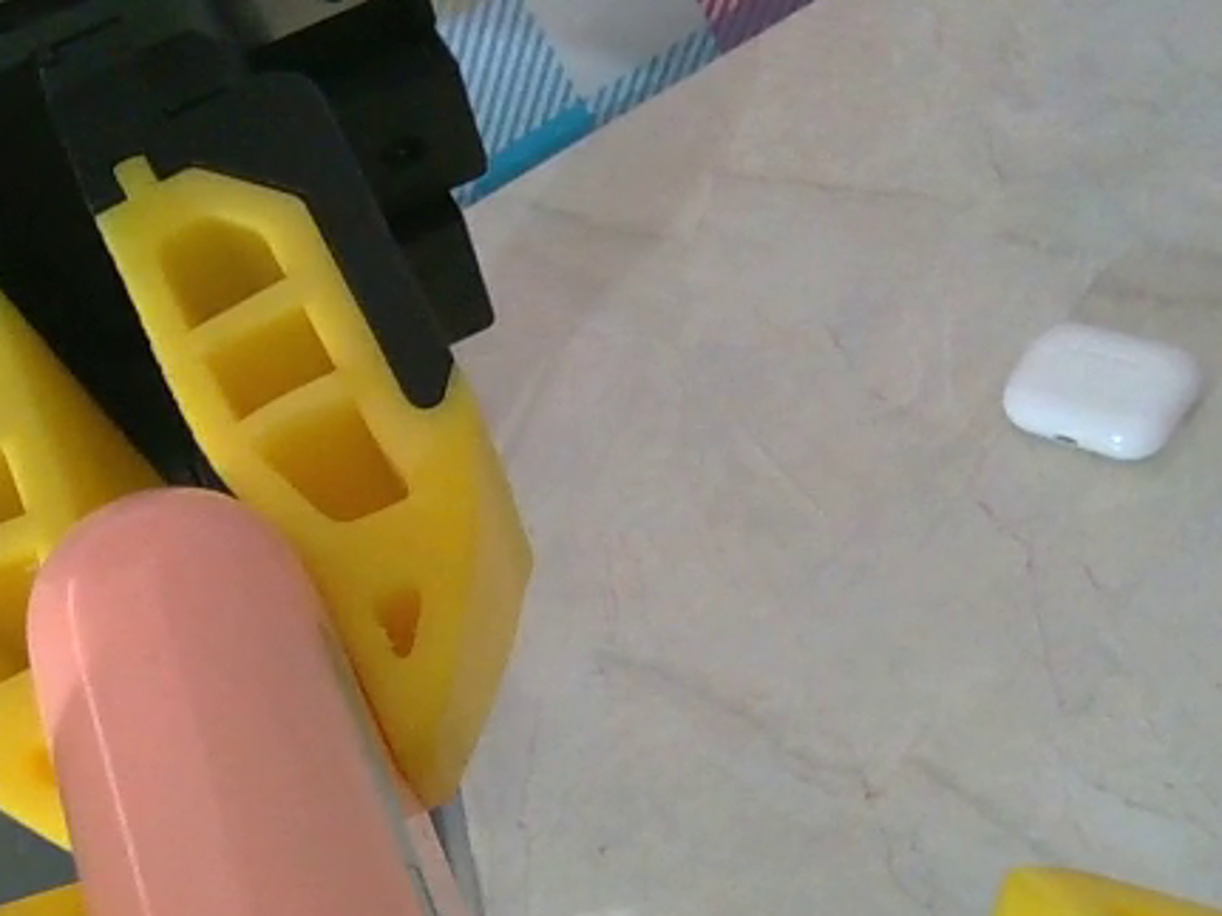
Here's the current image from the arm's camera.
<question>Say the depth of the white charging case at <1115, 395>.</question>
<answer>about 380 mm</answer>
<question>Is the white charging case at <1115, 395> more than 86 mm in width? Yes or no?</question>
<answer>no</answer>
